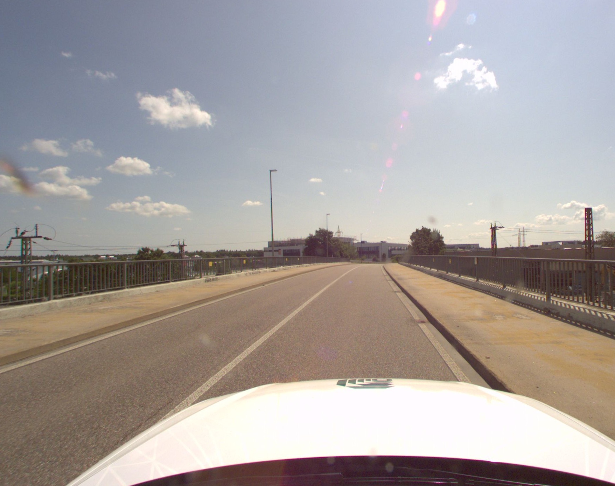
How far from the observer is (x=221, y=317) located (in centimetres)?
849

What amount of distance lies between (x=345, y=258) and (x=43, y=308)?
216 ft

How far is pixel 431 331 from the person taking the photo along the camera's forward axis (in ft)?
20.1

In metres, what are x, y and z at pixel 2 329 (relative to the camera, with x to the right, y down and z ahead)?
(-5.52, 1.58, 7.20)

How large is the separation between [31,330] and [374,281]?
13897 mm

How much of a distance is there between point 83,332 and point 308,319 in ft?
13.6

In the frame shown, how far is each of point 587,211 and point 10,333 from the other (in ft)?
107

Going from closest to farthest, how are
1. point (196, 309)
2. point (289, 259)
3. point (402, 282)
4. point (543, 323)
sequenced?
point (543, 323) < point (196, 309) < point (402, 282) < point (289, 259)

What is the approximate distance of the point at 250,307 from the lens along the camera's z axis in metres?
9.71

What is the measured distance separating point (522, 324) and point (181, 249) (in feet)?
156

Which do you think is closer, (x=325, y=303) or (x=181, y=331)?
(x=181, y=331)

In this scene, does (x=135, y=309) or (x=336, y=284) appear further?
(x=336, y=284)

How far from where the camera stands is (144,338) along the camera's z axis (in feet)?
21.5

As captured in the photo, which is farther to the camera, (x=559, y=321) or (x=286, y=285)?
(x=286, y=285)

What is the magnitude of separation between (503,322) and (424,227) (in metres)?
73.8

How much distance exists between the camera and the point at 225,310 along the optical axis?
9587 millimetres

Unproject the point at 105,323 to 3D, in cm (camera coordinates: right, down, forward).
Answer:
(-394, 158, 746)

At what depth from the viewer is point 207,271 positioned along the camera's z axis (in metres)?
17.6

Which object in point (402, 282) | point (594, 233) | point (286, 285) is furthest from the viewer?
point (594, 233)

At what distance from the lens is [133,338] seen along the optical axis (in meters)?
6.74

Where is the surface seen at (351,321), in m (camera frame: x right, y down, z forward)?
(0.99, 1.68, 7.28)

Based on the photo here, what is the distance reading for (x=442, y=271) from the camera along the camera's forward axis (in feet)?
59.8

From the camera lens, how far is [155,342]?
6342 millimetres
